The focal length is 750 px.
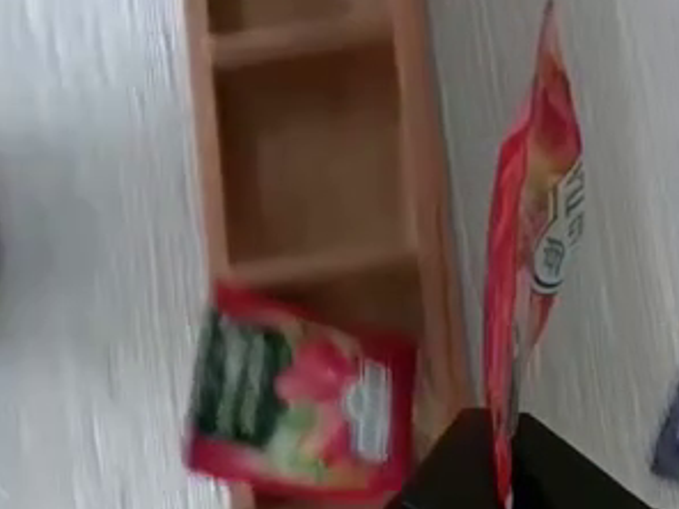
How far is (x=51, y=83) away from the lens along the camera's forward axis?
34.6 cm

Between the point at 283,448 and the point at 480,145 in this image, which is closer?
the point at 283,448

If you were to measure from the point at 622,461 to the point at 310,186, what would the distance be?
155 millimetres

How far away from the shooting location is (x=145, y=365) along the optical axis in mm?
313

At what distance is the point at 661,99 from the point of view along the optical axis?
0.270 m

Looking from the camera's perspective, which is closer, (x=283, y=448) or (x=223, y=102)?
(x=283, y=448)

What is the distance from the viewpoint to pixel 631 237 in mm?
265

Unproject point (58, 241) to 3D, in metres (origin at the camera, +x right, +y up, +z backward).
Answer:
(-0.116, 0.004, -0.333)

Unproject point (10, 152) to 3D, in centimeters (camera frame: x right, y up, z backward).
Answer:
(-13.9, 4.3, -34.6)

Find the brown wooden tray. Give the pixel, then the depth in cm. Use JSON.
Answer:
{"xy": [290, 159], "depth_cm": 29.2}

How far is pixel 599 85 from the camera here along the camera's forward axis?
10.93 inches

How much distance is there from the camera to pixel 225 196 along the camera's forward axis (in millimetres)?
261

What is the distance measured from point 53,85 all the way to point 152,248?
3.41 inches

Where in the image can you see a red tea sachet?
(531, 205)

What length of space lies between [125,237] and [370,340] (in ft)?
0.414

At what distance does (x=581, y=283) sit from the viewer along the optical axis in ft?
0.880

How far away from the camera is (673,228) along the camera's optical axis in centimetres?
26.2

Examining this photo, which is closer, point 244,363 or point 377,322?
point 244,363

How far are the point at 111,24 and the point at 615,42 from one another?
0.211m
